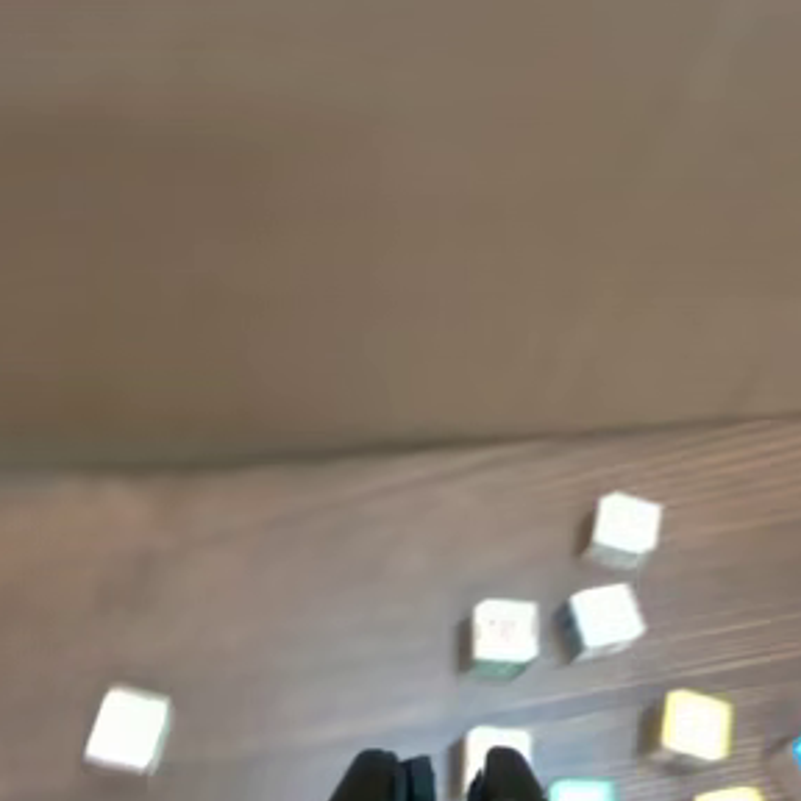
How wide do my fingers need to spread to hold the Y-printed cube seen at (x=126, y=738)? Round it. I'd estimate 0.03 m.
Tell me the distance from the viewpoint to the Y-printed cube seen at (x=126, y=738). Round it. About 0.42 m.
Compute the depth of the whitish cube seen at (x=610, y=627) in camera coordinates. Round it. Approximately 0.48 m.
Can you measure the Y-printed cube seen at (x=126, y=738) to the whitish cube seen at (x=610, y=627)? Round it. It's about 0.25 m.
